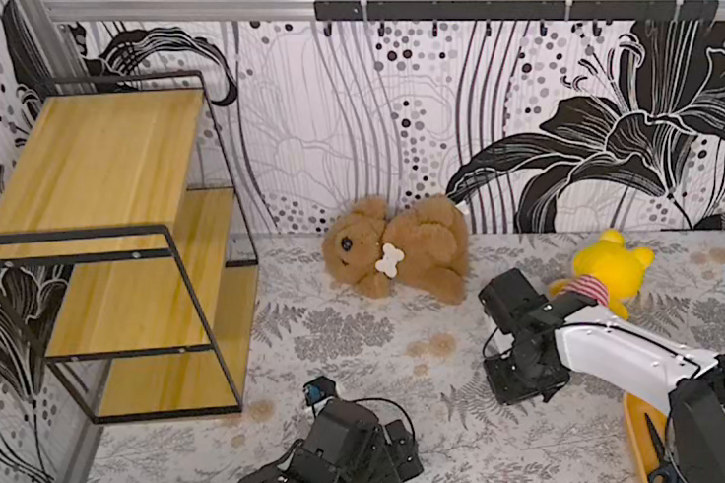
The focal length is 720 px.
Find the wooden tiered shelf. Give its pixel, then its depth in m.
(131, 188), 0.808 m
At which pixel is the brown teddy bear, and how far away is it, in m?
(424, 251), 1.080 m
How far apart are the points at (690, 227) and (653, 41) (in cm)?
36.8
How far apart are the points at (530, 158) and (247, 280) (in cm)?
50.1
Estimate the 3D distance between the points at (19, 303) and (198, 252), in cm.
22.7
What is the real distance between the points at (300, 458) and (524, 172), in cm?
67.0
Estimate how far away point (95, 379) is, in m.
1.096
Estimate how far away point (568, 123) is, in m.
1.108
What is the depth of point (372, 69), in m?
1.038
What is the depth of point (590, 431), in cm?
100.2
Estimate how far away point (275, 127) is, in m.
1.103
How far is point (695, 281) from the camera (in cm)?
117.3
